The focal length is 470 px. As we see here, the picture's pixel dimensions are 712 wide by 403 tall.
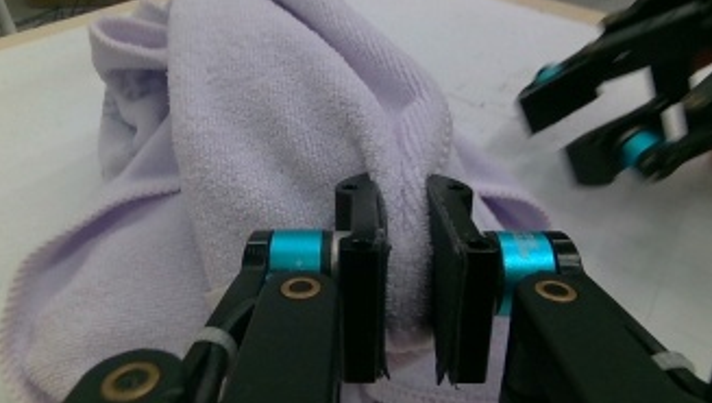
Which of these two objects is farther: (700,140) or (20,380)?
(700,140)

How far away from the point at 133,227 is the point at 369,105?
0.096 meters

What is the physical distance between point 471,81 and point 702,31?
0.138m

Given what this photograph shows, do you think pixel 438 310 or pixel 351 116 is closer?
pixel 438 310

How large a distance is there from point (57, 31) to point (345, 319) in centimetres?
38.7

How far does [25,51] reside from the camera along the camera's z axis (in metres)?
0.320

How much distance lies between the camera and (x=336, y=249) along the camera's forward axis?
0.081m

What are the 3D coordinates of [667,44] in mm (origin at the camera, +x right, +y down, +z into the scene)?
(135, -68, 203)

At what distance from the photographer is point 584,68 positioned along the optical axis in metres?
0.216

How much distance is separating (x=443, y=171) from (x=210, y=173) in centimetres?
5.9

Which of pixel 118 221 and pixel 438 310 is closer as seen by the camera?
pixel 438 310

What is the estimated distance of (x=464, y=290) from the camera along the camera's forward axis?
0.078 meters

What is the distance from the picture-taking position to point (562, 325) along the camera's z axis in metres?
0.063

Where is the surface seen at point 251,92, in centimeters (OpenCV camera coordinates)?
(-2.9, -3.1, 13.2)

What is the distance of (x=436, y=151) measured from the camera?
0.120 metres

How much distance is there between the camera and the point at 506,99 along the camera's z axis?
0.303 m

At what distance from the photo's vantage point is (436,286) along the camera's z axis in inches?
3.67

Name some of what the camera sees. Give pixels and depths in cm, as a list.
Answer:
- towel [292,138]: 12.4 cm
